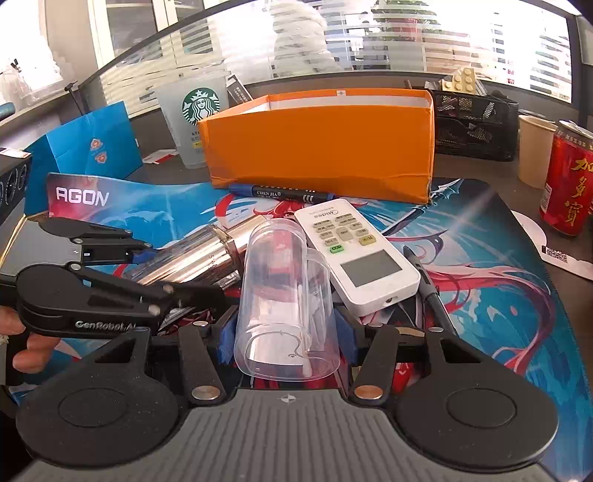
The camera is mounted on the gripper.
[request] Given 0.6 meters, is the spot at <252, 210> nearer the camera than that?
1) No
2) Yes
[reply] 2) Yes
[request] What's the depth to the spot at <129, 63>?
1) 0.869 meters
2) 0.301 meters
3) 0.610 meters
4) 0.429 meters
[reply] 3) 0.610 meters
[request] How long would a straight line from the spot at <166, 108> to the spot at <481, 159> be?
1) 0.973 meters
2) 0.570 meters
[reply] 2) 0.570 meters
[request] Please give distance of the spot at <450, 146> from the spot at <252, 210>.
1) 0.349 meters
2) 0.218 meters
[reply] 1) 0.349 meters
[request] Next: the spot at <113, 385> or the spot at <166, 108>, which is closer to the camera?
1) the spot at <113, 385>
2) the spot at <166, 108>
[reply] 1) the spot at <113, 385>
